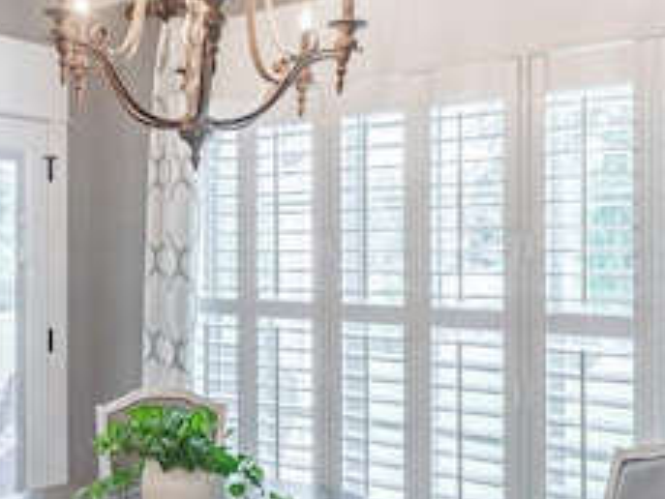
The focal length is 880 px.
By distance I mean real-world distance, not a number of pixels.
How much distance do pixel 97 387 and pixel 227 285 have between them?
2.81 ft

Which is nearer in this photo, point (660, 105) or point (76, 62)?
point (76, 62)

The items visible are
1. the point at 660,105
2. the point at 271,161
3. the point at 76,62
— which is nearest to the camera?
the point at 76,62

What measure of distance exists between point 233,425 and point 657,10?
1.97 metres

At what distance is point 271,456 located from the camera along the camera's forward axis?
333 cm

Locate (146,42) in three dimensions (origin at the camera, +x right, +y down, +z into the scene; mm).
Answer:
(-800, -877, 3710)

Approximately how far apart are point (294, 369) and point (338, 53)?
1.73 meters

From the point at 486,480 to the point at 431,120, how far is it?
1.17m

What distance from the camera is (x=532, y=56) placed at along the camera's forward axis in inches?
114

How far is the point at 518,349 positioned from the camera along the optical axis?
9.46ft

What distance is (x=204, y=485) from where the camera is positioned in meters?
1.77

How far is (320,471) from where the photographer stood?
3.21 m

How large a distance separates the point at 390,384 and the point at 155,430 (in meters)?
1.45

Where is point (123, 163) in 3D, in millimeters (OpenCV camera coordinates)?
(-923, -373, 3784)

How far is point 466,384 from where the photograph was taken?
295 centimetres

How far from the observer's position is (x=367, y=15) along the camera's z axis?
313cm

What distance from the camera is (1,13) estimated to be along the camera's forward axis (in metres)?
3.46

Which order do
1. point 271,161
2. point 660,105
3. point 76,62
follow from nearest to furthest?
point 76,62, point 660,105, point 271,161

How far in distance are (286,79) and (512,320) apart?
4.32 feet

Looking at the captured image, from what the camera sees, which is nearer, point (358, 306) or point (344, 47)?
point (344, 47)

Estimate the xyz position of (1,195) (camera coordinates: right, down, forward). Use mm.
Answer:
(-1352, -220, 3435)

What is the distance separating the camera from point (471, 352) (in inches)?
116

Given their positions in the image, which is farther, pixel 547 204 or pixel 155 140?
pixel 155 140
